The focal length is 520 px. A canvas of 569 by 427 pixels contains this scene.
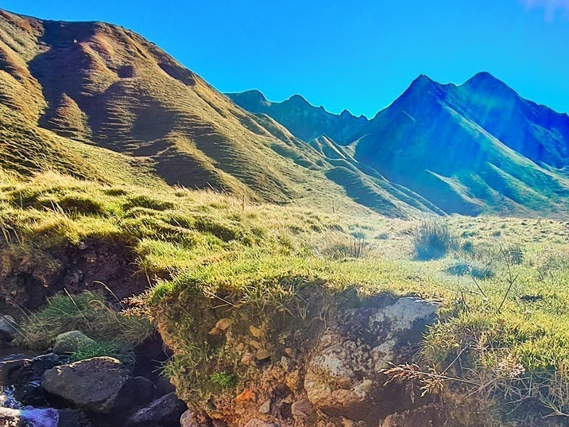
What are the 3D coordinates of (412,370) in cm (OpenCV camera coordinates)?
(128, 156, 483)

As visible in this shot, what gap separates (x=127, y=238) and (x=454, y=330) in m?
9.64

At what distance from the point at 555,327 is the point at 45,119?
88.0 m

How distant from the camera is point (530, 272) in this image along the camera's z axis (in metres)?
10.3

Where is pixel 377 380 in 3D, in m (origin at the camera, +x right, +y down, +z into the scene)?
(0.98, 1.74, 5.14)

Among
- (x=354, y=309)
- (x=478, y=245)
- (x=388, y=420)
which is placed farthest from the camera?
(x=478, y=245)

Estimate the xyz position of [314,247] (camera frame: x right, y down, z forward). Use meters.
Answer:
(0.86, 0.89, 12.95)

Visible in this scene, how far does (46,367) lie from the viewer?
401 inches

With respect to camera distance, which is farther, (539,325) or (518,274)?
(518,274)

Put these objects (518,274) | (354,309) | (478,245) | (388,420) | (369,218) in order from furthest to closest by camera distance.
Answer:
(369,218) > (478,245) > (518,274) > (354,309) > (388,420)

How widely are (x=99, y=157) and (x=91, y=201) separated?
57241mm

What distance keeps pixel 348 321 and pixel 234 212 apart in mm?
11812

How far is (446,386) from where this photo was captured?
460 centimetres

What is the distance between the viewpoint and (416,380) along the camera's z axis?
4855mm

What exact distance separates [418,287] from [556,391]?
2.47m

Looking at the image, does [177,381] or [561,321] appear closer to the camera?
[561,321]

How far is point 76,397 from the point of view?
9.00 meters

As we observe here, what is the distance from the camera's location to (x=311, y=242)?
14033 mm

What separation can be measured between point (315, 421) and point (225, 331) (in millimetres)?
1790

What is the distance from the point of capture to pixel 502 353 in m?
4.62

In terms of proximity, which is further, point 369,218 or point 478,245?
point 369,218

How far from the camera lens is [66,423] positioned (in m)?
8.55

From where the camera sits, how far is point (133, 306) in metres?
9.66
